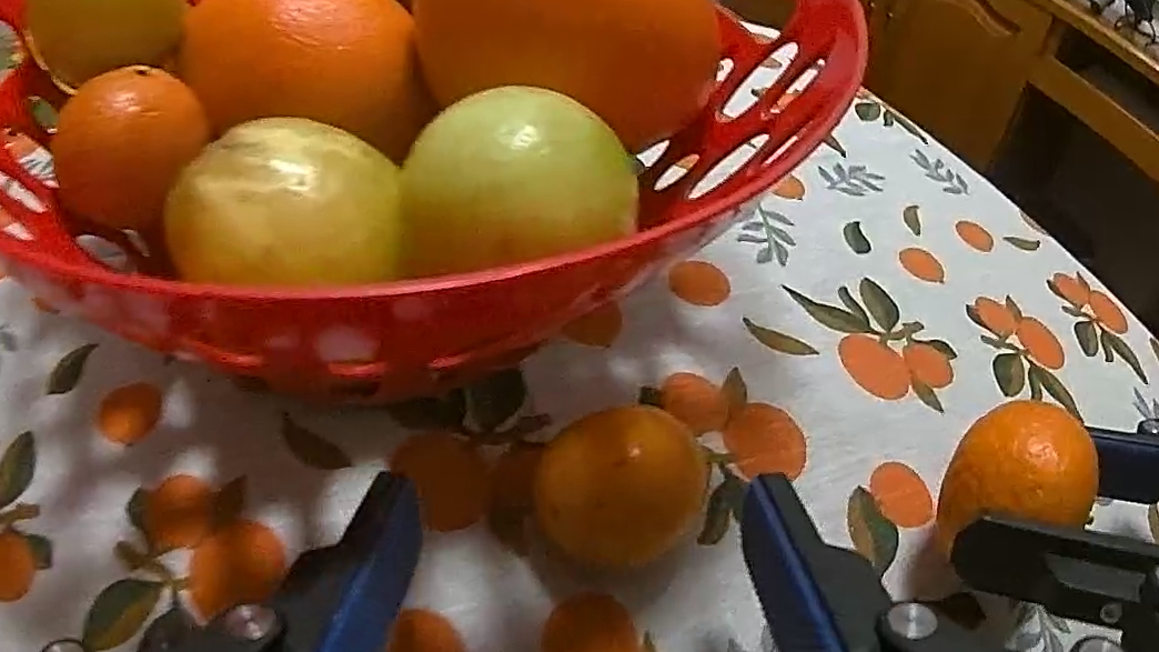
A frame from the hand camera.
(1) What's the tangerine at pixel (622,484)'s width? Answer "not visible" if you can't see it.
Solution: Approx. 3.8 cm
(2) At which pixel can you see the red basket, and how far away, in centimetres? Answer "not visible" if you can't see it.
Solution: (372,329), 8.5 cm
